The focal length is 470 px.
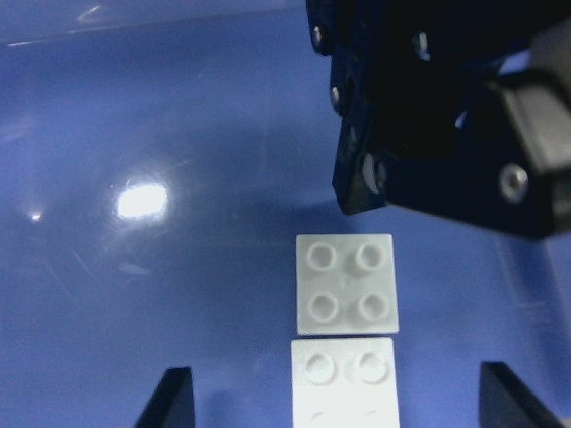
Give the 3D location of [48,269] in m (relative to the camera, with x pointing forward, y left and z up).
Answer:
(0.176, 0.087, -0.020)

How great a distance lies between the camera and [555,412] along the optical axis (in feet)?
0.52

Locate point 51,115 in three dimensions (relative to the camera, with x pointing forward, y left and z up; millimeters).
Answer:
(193, 95, 40)

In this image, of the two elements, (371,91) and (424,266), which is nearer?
(371,91)

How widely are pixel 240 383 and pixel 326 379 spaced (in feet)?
0.11

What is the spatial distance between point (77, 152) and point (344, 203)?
4.28 inches

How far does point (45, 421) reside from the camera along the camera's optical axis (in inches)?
6.40

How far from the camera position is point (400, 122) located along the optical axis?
96mm

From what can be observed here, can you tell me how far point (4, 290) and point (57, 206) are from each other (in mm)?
35

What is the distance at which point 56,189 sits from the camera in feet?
0.60

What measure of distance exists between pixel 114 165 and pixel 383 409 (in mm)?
132

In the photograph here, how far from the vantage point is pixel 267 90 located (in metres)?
0.19

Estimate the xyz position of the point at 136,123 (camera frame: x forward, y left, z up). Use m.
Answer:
(0.191, 0.060, 0.037)

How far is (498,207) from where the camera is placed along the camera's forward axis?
0.217 ft

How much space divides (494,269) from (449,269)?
0.65 inches

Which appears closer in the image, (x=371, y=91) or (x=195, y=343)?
(x=371, y=91)

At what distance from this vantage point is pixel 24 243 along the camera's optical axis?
179 mm

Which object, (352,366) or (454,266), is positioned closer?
(352,366)

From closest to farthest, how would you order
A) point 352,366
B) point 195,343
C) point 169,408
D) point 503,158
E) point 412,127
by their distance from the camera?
point 503,158 → point 412,127 → point 169,408 → point 352,366 → point 195,343

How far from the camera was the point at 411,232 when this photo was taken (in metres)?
0.18

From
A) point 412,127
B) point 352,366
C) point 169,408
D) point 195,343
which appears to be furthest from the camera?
point 195,343

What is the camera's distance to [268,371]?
0.543ft

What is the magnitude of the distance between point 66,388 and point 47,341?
18 millimetres
